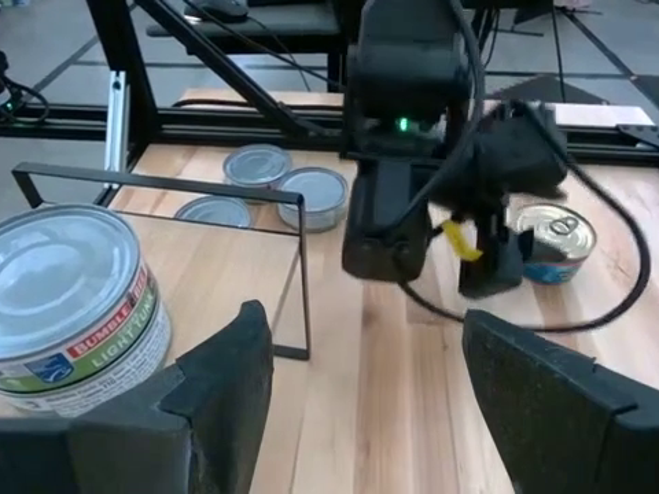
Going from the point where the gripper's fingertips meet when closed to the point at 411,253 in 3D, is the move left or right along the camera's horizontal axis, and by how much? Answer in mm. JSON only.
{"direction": "right", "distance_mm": 43}

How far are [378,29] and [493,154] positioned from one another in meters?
0.128

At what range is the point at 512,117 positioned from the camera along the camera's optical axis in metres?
0.342

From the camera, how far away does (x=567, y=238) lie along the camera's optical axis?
0.450 metres

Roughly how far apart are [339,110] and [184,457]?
2.221ft

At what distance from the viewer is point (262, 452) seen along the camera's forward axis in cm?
34.1

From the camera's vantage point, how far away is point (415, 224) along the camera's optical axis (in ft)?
0.930

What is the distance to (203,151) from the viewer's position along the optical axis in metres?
0.640

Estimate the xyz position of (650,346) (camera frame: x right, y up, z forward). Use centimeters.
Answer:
(29.8, -9.3, 40.7)

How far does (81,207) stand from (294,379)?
0.761 ft

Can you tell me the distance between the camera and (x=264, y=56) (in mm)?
830

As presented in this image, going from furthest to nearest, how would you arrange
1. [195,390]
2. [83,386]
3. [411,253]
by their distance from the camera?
[411,253] → [83,386] → [195,390]

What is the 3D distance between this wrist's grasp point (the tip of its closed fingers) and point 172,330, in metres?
0.173

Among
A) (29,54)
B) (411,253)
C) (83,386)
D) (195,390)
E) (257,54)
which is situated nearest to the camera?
(195,390)

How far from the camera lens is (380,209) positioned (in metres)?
0.286

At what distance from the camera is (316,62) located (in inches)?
35.53

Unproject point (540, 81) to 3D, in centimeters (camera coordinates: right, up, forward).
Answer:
(129.0, 101.4, 270.8)

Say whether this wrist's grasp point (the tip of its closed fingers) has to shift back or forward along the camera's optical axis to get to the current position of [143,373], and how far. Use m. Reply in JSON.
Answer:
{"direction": "forward", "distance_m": 0.107}

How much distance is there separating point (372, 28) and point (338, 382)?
27.6 cm

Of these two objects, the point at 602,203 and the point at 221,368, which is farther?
the point at 602,203

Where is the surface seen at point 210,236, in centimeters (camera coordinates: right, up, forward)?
(-8.0, 0.7, 30.2)

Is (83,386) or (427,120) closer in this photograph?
(83,386)

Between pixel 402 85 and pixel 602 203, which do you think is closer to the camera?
pixel 402 85

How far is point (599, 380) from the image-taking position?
68mm

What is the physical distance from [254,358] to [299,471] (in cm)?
28.4

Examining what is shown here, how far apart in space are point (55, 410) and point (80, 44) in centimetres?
354.9

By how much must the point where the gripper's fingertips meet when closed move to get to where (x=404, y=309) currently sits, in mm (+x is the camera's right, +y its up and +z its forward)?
(63, -43, 330)
